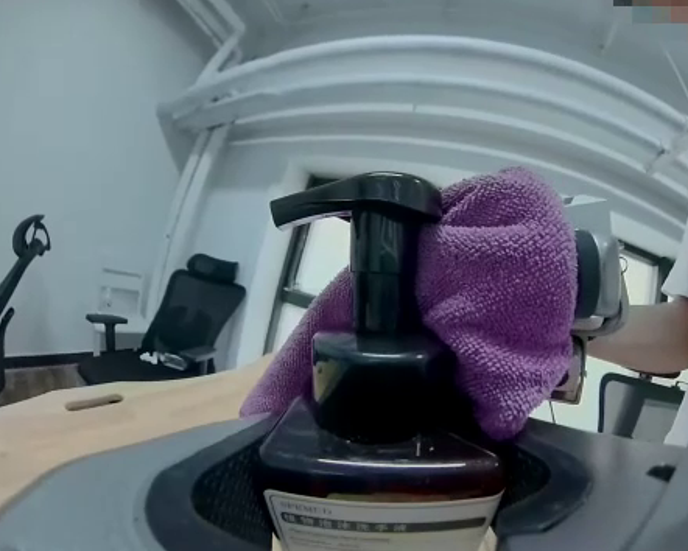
is the camera less than 0.2 m away from the pump near (x=368, y=207)
Options: Yes | No

Yes

Check the photo: how much farther is the spot at pixel (x=184, y=198) than the spot at pixel (x=326, y=212)?
Options: 0.78 m | 1.41 m | 0.24 m | 0.43 m

1.41 m

Looking at this photo, what's the depth of the spot at pixel (x=327, y=164)?
Options: 1.45 m | 0.69 m | 0.33 m | 3.04 m

1.45 m

Which is closer to where the photo was taken from, the spot at pixel (x=165, y=242) or the spot at pixel (x=463, y=154)?
Options: the spot at pixel (x=463, y=154) | the spot at pixel (x=165, y=242)

the spot at pixel (x=463, y=154)

distance camera the spot at pixel (x=204, y=168)
Options: 0.44 m | 1.50 m | 2.75 m | 0.81 m

1.50 m

Can you tell how far the spot at pixel (x=207, y=111) is from the camera?
Options: 1.37 m | 2.12 m

1.37 m

